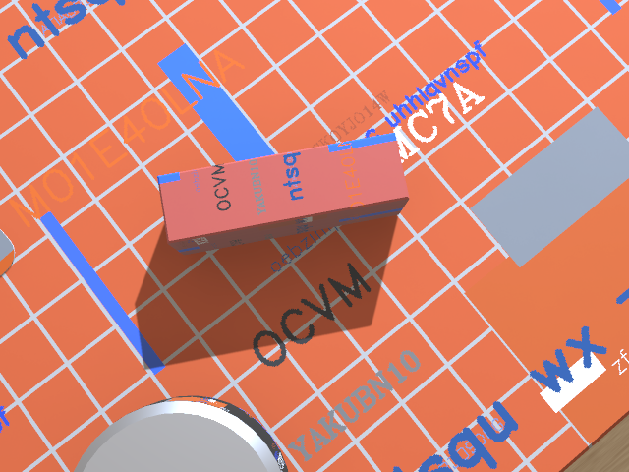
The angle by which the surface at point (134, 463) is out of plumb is 90 degrees.
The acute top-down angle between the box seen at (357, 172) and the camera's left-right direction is 11 degrees.
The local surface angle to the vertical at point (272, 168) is 90 degrees.
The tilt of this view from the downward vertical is 9 degrees.
